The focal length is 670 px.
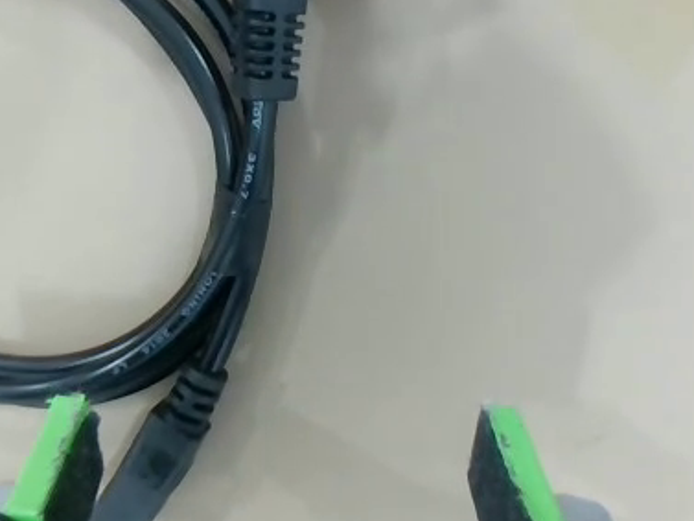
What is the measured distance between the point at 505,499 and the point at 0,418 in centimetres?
14.7

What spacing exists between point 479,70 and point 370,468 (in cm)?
11.2

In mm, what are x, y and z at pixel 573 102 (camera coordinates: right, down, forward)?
(58, -40, 161)

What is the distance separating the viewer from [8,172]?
161mm

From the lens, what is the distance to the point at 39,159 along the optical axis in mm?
160

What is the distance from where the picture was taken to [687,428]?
0.186m

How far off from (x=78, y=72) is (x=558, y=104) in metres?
0.122

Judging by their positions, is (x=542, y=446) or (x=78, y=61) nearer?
(x=78, y=61)

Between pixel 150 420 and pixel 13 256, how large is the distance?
58mm

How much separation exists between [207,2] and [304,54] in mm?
27

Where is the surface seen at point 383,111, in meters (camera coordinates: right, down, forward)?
(0.009, -0.036, 0.160)

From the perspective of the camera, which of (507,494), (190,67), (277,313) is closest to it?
(507,494)

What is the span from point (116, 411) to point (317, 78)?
10.6 cm

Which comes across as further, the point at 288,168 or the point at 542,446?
the point at 542,446

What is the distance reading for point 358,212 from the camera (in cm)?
16.6

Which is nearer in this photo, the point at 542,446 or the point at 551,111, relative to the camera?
the point at 551,111

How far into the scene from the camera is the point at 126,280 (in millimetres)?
169

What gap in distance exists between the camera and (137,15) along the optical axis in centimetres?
15.0

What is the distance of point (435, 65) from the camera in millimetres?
158

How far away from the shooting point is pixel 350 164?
0.535 feet

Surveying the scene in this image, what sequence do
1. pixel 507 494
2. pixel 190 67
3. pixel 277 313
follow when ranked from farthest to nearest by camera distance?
1. pixel 277 313
2. pixel 190 67
3. pixel 507 494

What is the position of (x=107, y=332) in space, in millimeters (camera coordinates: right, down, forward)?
(-64, 20, 172)

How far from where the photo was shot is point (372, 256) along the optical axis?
0.554ft
